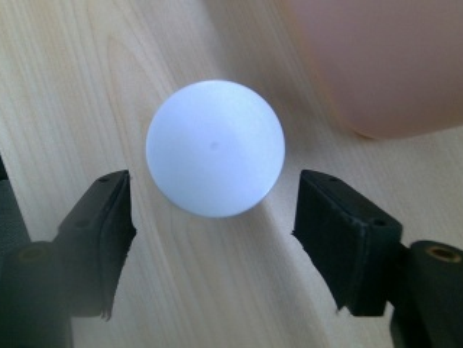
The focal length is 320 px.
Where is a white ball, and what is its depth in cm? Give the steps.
Location: (214, 139)
Edge pixels: (167, 100), (263, 196)
Span in the image = √((263 - 167)² + (196 - 100)²) = 136 px
True span ≈ 3.9 cm
Distance from the camera = focal length · true span / span in the image = 320 · 3.9 / 136 = 9.2 cm
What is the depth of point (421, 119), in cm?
10.4
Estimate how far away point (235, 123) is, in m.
0.090
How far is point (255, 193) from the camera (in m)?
0.088
